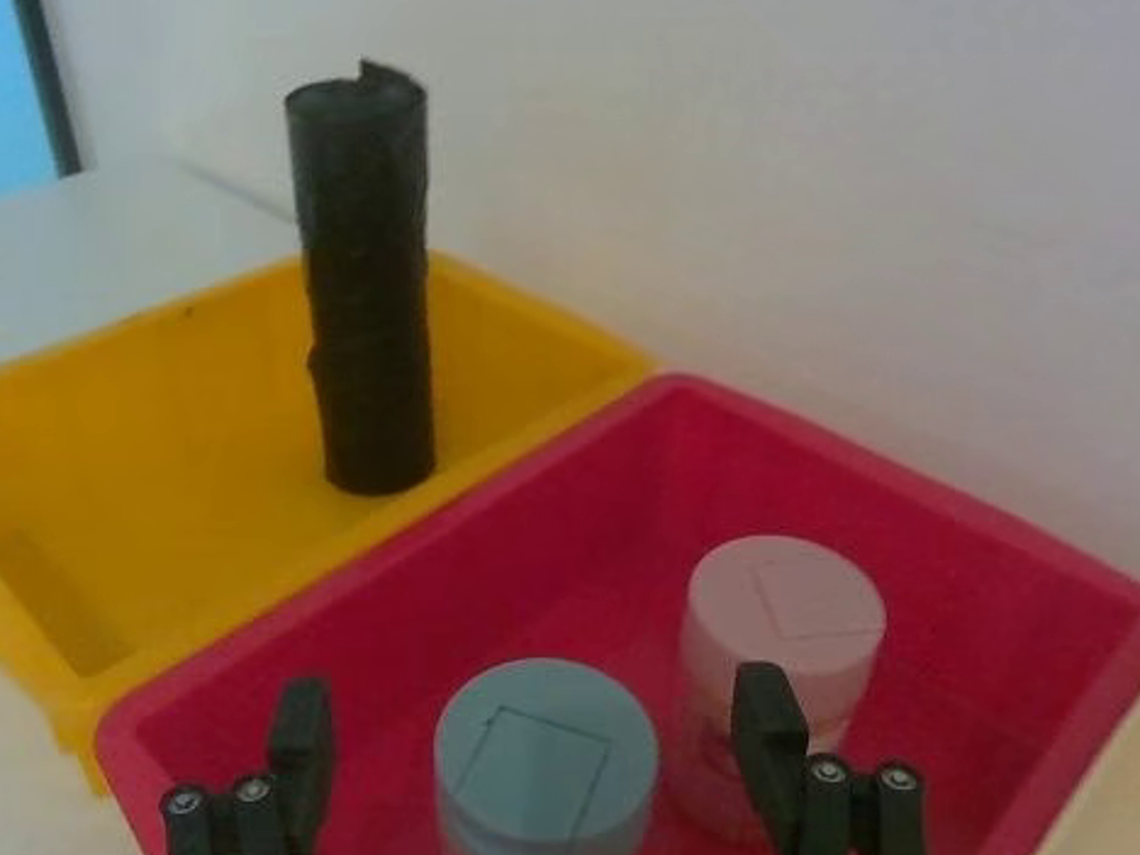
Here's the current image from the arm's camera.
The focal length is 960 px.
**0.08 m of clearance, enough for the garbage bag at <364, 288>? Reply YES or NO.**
YES

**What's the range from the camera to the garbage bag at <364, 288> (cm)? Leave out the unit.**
32.7

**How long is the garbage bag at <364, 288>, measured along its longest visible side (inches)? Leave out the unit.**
6.2

